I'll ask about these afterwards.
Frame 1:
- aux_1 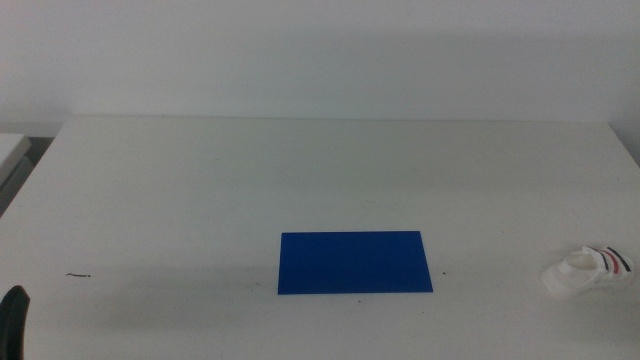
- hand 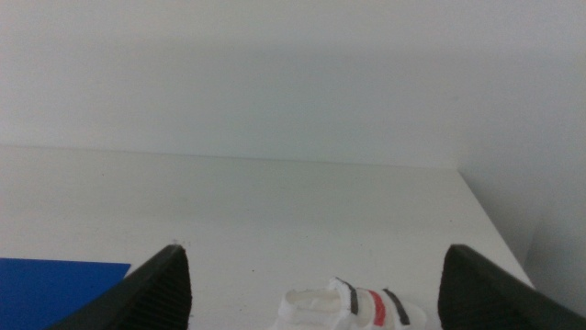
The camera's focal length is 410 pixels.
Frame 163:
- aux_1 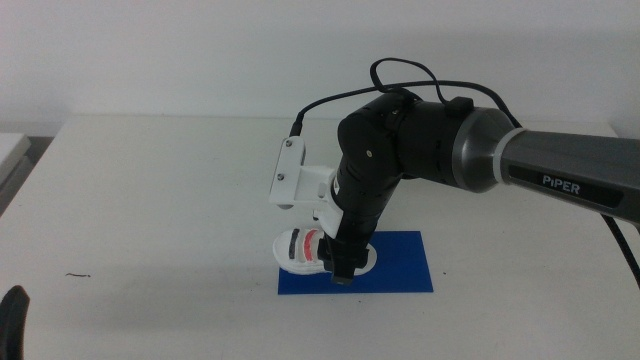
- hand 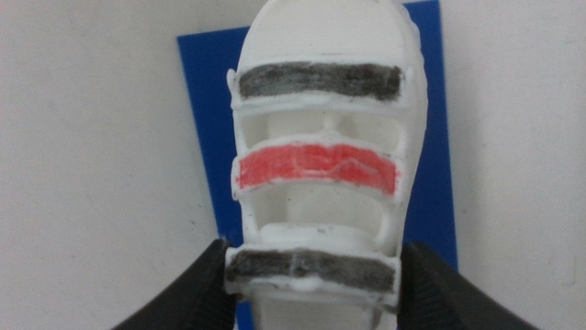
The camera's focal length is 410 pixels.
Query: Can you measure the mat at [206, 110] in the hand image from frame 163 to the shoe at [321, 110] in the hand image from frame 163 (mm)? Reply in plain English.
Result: Estimated: 69 millimeters.
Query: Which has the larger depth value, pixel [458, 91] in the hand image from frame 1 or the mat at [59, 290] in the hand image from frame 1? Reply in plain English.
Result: Pixel [458, 91] in the hand image from frame 1 lies farther out.
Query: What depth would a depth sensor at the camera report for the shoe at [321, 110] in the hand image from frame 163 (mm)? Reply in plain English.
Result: I'd estimate 100 millimeters.
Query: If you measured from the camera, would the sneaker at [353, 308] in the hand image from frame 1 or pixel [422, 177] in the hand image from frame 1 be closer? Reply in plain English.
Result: The sneaker at [353, 308] in the hand image from frame 1 is closest.
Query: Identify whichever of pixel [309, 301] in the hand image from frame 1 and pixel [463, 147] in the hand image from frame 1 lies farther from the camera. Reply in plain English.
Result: Pixel [463, 147] in the hand image from frame 1 is the farther one.
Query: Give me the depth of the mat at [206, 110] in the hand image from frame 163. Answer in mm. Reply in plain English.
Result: The camera is 156 millimeters from the mat at [206, 110] in the hand image from frame 163.
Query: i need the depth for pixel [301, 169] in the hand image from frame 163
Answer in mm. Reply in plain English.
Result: Close to 97 millimeters.
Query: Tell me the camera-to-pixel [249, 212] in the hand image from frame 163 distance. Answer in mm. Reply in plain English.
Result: It's about 104 millimeters away.
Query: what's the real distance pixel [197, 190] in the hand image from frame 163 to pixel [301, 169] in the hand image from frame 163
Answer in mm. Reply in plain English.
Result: 81 millimeters or so.
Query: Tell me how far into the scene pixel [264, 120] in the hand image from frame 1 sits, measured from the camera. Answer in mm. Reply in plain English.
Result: Depth: 630 millimeters.
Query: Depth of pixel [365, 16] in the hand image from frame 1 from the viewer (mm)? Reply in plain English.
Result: Pixel [365, 16] in the hand image from frame 1 sits about 566 millimeters away.
